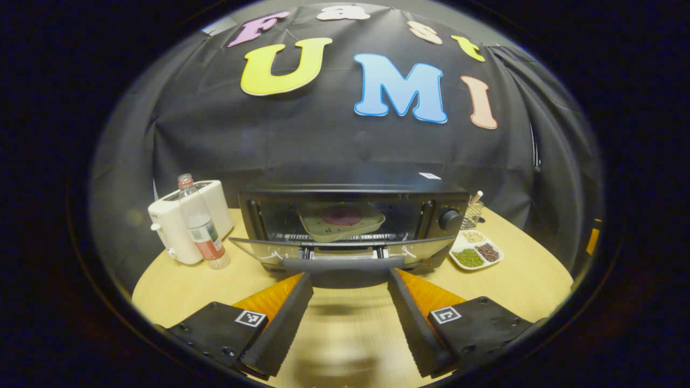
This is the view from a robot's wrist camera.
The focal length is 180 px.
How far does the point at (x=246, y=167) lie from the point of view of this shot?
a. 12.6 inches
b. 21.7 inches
b.
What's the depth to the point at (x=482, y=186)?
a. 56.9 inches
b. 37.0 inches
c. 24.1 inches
c.
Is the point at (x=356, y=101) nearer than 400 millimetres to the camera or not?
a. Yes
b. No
b.
